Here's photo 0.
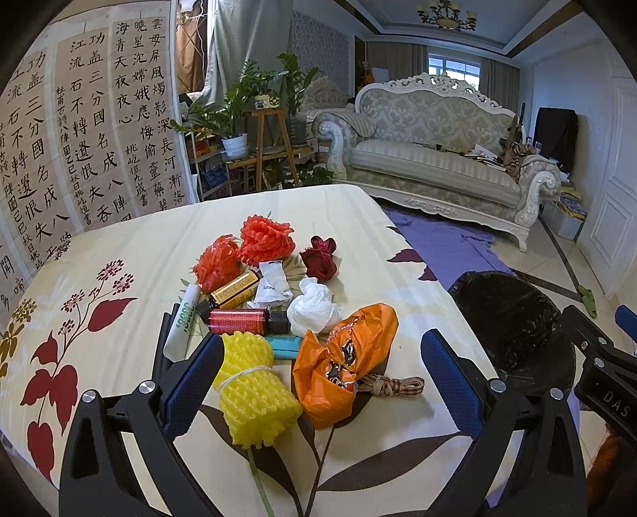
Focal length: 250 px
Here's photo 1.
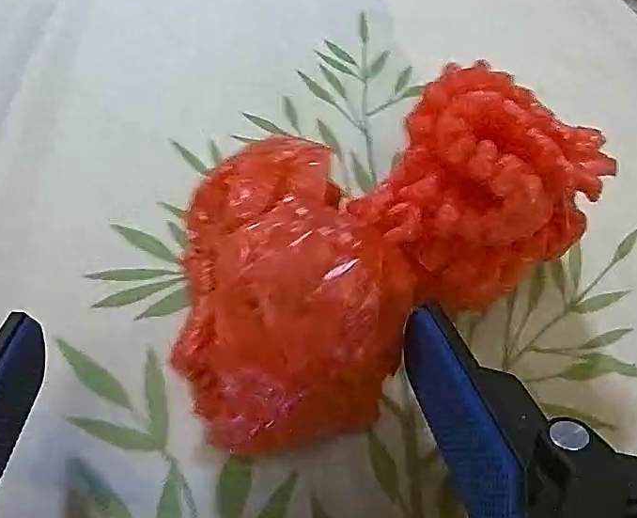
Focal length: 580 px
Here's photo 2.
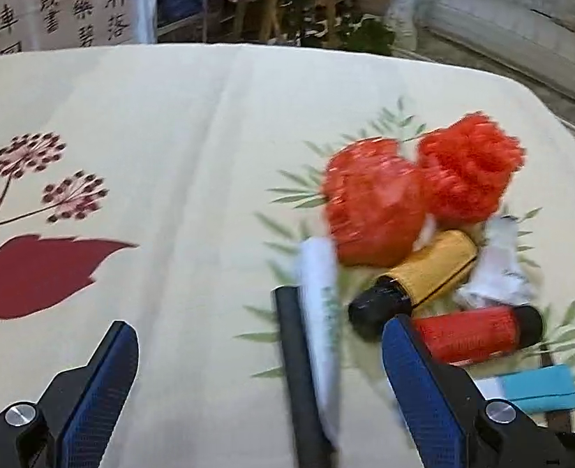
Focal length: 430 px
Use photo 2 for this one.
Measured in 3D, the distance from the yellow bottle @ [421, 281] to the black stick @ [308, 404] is 71 millimetres.
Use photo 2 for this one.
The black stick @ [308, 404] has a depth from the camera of 149 millimetres.
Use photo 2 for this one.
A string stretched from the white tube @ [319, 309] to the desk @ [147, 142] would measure 170 millimetres.
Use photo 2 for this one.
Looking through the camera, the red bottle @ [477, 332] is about 160 millimetres away.
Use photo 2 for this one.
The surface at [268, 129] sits 290 millimetres from the camera.
